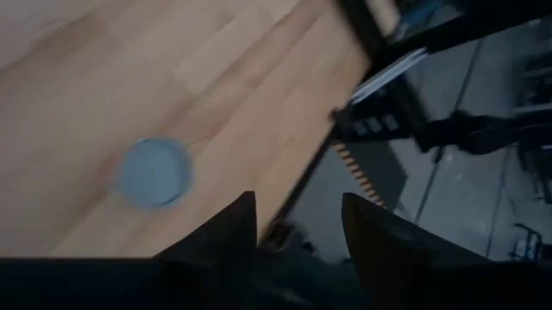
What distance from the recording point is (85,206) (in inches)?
10.91

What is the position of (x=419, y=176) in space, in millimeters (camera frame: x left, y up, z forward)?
(-1298, -171, 2550)

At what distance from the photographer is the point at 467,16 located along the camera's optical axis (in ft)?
1.506

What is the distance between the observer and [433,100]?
276.6 cm

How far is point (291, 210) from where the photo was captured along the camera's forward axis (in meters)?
0.435

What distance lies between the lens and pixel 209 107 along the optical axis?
359 millimetres

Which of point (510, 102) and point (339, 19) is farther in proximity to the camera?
point (510, 102)

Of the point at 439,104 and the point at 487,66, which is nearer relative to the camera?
the point at 439,104

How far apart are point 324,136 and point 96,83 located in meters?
0.341

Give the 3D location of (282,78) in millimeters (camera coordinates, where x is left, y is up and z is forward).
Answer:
(-7, 123, 435)

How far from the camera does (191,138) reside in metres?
0.344

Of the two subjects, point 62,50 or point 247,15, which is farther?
point 247,15

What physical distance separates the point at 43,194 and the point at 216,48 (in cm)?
24.9

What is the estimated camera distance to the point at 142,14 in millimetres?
312

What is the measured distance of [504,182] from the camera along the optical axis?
3.917 metres

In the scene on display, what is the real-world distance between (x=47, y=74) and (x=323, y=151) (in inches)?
15.01

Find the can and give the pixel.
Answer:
(155, 172)

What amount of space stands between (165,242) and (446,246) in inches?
12.56
